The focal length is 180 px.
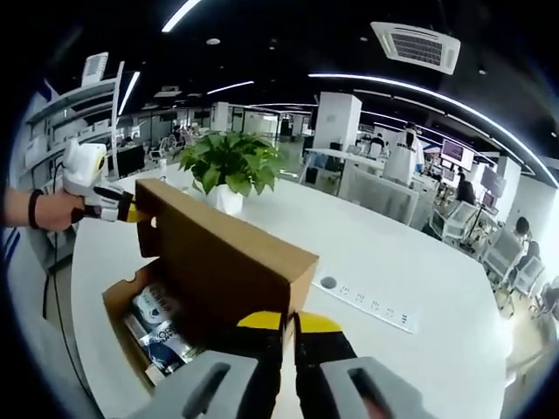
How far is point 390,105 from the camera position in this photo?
4148 millimetres

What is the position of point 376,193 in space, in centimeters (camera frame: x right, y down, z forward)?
(48.7, -17.4, 93.1)

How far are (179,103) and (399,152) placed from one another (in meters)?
6.548

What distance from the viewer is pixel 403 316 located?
1.087ft

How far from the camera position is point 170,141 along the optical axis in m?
4.184

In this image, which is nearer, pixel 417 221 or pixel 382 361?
pixel 382 361

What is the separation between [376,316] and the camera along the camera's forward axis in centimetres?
33.6

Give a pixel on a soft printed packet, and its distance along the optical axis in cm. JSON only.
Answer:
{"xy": [158, 328], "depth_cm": 19.5}

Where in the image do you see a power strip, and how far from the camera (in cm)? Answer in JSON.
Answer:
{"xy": [367, 300], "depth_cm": 37.9}

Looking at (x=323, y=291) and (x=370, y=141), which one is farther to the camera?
(x=370, y=141)

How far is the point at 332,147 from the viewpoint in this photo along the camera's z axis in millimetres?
4844

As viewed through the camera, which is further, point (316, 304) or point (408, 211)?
point (408, 211)

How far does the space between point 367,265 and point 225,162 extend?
1.742 feet

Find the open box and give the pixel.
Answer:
(118, 318)

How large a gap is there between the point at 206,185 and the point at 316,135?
5331 millimetres

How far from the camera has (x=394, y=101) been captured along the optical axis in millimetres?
3790

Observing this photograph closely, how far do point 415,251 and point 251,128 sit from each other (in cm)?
657.8

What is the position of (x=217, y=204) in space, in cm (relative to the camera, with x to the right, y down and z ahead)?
(-25.3, -7.1, 62.0)

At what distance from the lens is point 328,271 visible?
1.512 feet

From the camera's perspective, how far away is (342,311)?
351mm
